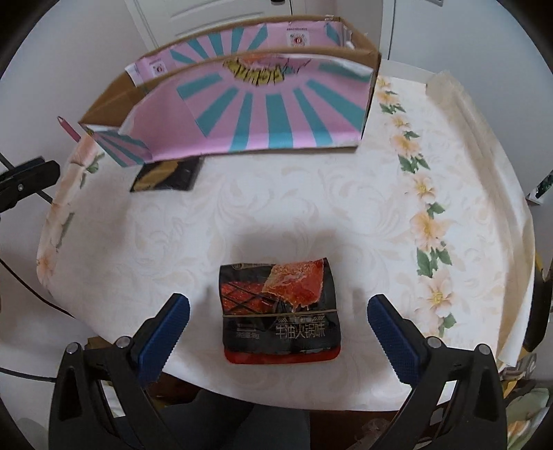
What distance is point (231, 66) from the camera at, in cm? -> 11.1 cm.
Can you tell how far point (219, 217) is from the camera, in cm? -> Maybe 17.3 cm.
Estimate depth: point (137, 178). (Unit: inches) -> I'd estimate 8.1 in.
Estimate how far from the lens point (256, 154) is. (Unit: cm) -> 19.4 cm.
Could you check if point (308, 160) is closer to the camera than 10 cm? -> Nope
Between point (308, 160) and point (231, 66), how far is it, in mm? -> They're about 107 mm apart.
